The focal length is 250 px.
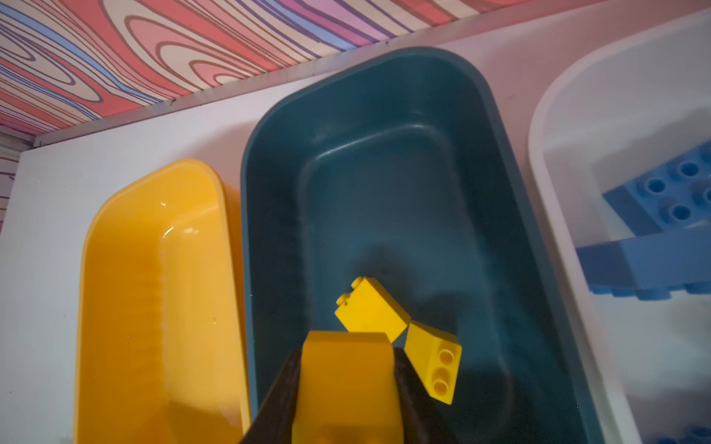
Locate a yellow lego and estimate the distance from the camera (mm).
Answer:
(346, 387), 73 mm

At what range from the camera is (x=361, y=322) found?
6.50 inches

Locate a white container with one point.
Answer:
(557, 134)

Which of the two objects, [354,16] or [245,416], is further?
[354,16]

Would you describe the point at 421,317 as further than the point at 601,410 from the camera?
Yes

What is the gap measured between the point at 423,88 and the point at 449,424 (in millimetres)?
213

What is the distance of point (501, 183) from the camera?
0.13 metres

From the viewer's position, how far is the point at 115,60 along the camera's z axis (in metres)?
0.30

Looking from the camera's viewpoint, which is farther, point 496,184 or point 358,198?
point 358,198

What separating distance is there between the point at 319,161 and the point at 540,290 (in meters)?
0.18

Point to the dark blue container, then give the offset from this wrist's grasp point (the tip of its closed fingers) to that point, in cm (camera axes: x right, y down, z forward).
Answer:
(384, 173), offset (3.8, -8.8, 11.6)

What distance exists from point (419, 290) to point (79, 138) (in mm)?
564

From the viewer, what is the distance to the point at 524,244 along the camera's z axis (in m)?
0.12

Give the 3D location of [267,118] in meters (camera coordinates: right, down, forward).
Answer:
(-0.053, -0.070, 0.181)

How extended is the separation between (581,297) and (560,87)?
0.09 metres

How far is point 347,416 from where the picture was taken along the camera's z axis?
0.229 ft

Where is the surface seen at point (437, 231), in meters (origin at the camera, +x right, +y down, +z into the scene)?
(0.073, 0.007, 0.189)

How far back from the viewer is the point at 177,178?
0.722 ft

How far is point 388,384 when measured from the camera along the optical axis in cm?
7.4

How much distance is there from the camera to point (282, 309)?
0.601 ft
